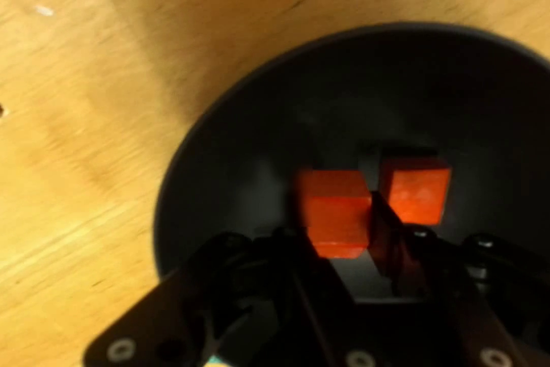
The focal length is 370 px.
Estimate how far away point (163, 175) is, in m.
0.20
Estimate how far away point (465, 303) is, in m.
0.09
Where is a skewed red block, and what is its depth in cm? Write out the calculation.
Location: (335, 194)
Edges: (334, 257), (335, 170)
Span in the image = √((335 − 334)² + (257 − 170)²) = 87 px
Physical span ≈ 3.9 cm
Distance = focal length × physical span / span in the image = 370 × 3.9 / 87 = 16.6 cm
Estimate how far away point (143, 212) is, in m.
0.21
